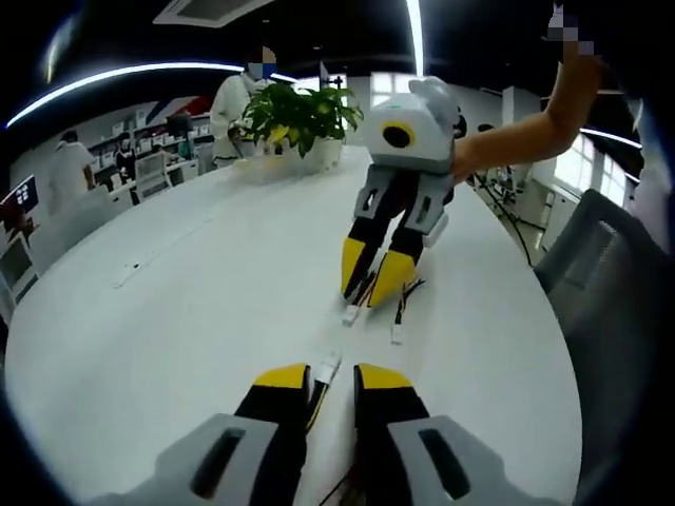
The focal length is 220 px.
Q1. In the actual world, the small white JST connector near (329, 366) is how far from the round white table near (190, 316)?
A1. Approx. 14.4 cm

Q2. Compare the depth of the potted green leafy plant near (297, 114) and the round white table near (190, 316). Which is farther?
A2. The potted green leafy plant

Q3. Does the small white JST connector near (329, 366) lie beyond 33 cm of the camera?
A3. No

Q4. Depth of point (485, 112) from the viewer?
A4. Approx. 336.9 cm

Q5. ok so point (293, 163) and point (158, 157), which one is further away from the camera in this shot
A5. Point (158, 157)

